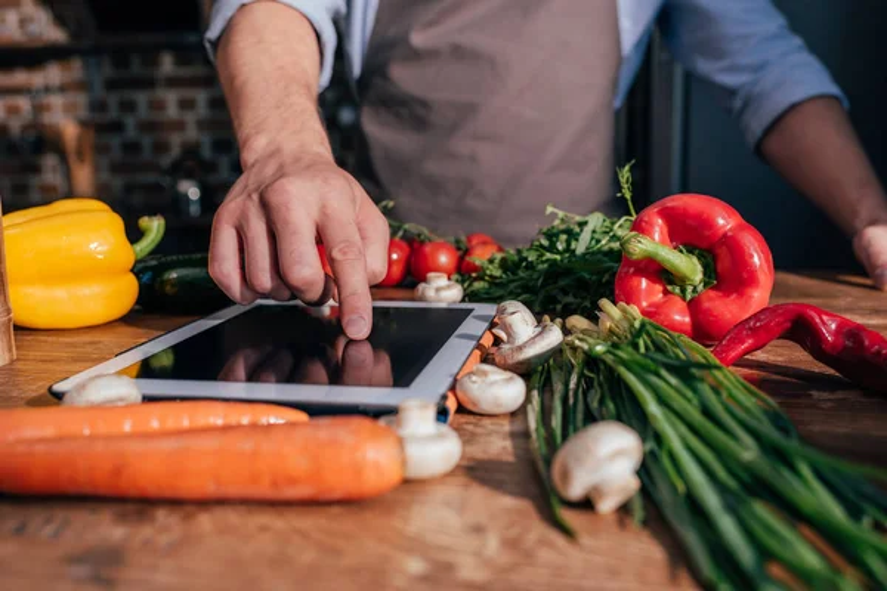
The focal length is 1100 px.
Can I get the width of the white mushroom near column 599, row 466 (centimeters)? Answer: 4.0 cm.
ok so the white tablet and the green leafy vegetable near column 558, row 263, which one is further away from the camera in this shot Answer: The green leafy vegetable.
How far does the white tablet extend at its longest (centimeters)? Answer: 22.0 cm.
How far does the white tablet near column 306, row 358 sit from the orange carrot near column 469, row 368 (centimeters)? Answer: 8.4 cm.
